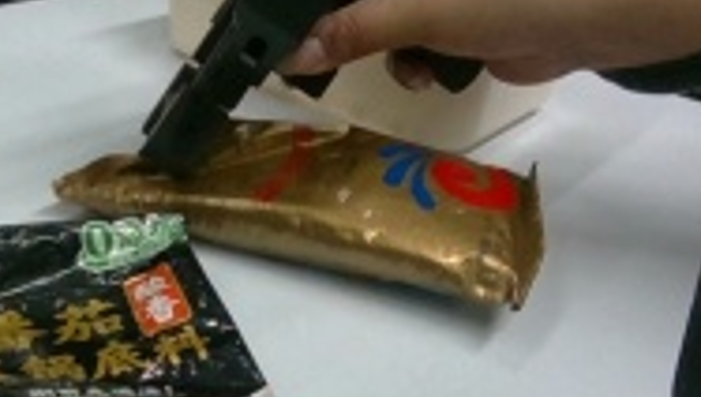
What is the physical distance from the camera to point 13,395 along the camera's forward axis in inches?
8.12

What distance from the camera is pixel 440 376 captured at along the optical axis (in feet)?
0.955

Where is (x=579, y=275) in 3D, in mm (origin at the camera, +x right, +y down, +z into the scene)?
(94, 33, 367)

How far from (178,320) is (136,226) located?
49 mm

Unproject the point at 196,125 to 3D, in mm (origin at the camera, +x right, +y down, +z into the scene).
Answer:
(-63, -30, 327)

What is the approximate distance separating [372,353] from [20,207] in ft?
0.538

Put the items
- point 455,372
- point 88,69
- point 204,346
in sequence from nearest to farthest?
1. point 204,346
2. point 455,372
3. point 88,69

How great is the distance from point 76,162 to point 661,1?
0.834ft

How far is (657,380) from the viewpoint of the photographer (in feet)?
1.025

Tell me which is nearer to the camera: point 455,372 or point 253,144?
point 455,372

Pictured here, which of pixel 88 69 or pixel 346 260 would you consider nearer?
pixel 346 260

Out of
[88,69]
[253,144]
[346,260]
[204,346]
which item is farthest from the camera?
[88,69]

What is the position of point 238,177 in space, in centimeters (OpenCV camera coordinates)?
(-4.7, -0.8, 33.7)

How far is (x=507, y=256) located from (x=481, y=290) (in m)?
0.019

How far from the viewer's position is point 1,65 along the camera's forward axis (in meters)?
0.470

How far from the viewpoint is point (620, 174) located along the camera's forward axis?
1.521 ft

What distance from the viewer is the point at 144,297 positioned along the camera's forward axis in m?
0.266

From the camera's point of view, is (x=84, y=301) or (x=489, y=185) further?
(x=489, y=185)

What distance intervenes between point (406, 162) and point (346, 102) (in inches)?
4.65

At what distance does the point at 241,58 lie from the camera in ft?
1.019

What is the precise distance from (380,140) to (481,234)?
0.211ft

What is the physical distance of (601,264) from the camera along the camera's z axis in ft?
1.243

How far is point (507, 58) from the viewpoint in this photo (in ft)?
1.120
